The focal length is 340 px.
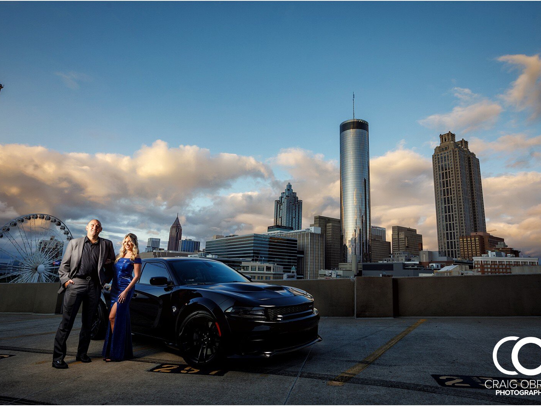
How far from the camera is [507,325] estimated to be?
6.98 metres

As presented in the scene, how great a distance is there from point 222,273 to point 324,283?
4.65 meters

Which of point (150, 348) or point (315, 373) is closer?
point (315, 373)

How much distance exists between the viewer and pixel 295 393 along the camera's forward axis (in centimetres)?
326

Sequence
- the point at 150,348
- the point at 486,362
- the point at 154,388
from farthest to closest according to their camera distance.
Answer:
the point at 150,348
the point at 486,362
the point at 154,388

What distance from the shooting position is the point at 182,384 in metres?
3.59

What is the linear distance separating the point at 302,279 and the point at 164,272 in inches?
196

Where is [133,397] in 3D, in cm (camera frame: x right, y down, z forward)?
(-133, 189, 321)

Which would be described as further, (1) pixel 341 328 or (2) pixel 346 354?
(1) pixel 341 328

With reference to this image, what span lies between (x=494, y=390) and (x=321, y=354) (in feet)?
6.90

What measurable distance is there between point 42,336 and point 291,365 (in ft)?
17.9

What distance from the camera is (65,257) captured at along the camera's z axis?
4.51 m

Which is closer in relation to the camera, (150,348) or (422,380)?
(422,380)

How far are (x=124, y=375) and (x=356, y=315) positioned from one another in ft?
20.7

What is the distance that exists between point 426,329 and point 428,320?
134 centimetres

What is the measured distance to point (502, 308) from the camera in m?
8.22

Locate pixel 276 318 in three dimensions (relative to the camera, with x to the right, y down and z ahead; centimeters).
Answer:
(8, 140, 406)

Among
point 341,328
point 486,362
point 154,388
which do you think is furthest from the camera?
point 341,328

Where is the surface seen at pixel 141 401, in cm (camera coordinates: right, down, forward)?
(-121, 186, 311)

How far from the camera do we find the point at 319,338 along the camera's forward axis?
4637 millimetres

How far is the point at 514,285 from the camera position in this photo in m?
8.26

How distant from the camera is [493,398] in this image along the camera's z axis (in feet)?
10.4

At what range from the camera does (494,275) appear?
8605 millimetres
